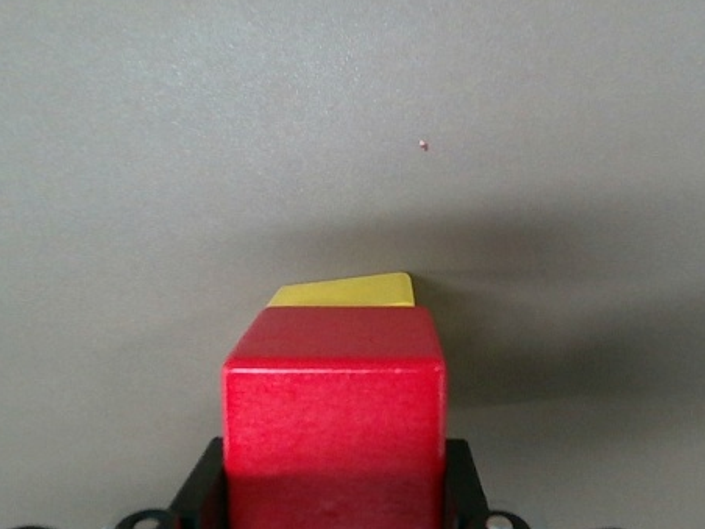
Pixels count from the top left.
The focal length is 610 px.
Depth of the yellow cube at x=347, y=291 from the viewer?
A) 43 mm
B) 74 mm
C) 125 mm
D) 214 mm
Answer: D
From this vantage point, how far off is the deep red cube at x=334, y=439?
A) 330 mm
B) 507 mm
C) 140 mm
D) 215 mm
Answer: C
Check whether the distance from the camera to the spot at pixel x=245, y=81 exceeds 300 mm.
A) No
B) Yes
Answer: A
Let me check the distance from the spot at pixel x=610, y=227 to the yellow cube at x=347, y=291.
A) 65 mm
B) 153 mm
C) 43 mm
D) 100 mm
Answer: D
